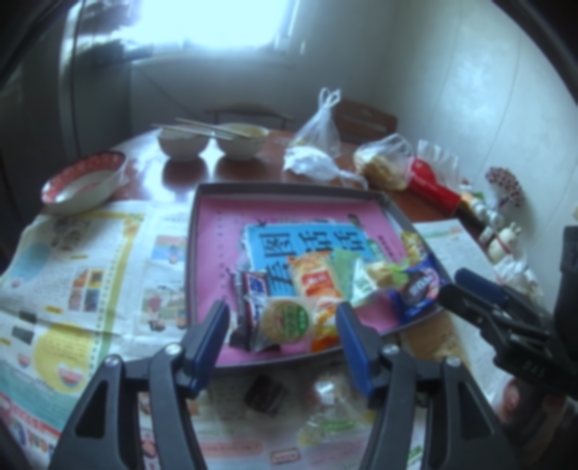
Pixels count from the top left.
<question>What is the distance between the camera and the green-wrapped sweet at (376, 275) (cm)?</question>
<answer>Roughly 21.5 centimetres.</answer>
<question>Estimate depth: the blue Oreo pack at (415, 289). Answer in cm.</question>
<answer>Roughly 21.0 centimetres.</answer>
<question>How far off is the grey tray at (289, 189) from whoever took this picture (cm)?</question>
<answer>Roughly 31.6 centimetres.</answer>
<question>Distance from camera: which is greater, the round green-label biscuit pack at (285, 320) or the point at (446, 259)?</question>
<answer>The point at (446, 259).</answer>
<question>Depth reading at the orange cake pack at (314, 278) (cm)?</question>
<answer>Roughly 20.3 centimetres.</answer>
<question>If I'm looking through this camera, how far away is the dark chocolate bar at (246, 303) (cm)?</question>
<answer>Roughly 17.6 centimetres.</answer>
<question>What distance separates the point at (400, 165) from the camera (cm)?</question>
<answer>Roughly 45.5 centimetres.</answer>
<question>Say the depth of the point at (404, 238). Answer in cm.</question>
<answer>Roughly 27.8 centimetres.</answer>
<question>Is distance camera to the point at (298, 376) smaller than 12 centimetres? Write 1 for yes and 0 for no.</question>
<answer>0</answer>
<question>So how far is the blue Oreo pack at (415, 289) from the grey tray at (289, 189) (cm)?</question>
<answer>Roughly 21.6 centimetres.</answer>
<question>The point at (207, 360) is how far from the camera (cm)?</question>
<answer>Roughly 7.8 centimetres.</answer>
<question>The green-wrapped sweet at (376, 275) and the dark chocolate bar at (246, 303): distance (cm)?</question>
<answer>Roughly 13.2 centimetres.</answer>
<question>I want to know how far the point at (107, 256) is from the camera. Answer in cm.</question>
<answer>Roughly 20.0 centimetres.</answer>
